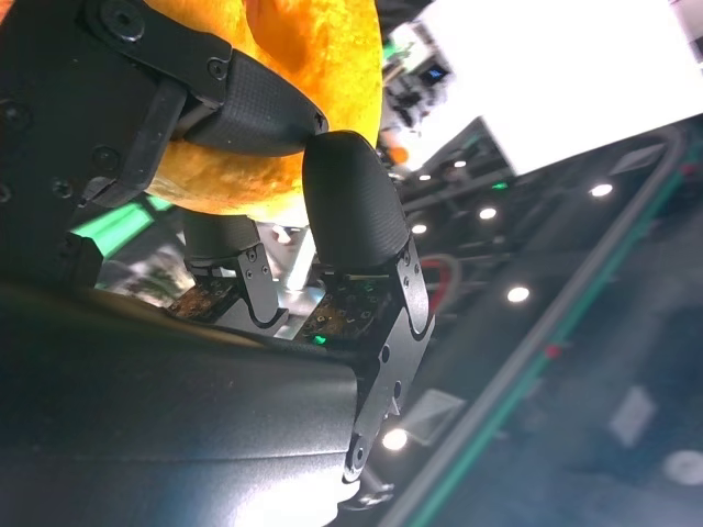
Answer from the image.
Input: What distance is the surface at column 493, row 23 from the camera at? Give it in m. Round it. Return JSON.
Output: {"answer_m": 1.94}
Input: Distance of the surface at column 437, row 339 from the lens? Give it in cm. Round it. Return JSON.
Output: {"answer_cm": 398}
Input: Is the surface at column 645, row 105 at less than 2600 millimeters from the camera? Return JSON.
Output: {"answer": true}
